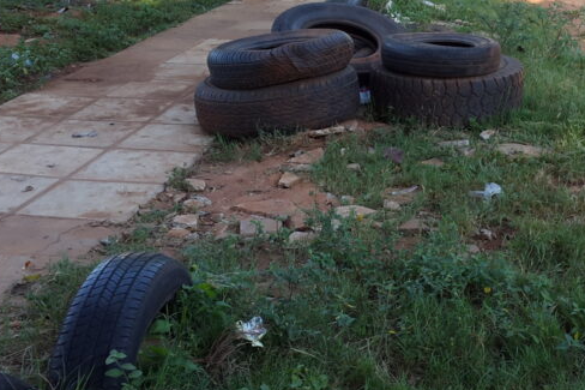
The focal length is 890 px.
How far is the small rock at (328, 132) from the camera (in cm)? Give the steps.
Edge pixels: (308, 136), (349, 127)
Physical size ≈ 25.0 cm
Size in the image = √((349 - 308)² + (136 - 127)²) = 42 px
Depth = focal length × physical size / size in the image = 890 × 25.0 / 42 = 529.8 cm
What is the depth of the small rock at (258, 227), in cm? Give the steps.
Edge pixels: (239, 226), (282, 226)
Physical size ≈ 19.2 cm
Size in the image = 282 - 239 = 43 px
Depth = focal length × physical size / size in the image = 890 × 19.2 / 43 = 397.4 cm
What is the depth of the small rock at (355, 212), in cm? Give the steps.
Edge pixels: (333, 209), (376, 212)
Physical size ≈ 19.6 cm
Size in the image = √((376 - 333)² + (212 - 209)²) = 43 px
Depth = focal length × physical size / size in the image = 890 × 19.6 / 43 = 405.7 cm
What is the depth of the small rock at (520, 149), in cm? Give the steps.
Edge pixels: (496, 148), (544, 152)
Physical size ≈ 26.7 cm
Size in the image = √((544 - 496)² + (152 - 148)²) = 48 px
Depth = focal length × physical size / size in the image = 890 × 26.7 / 48 = 495.1 cm
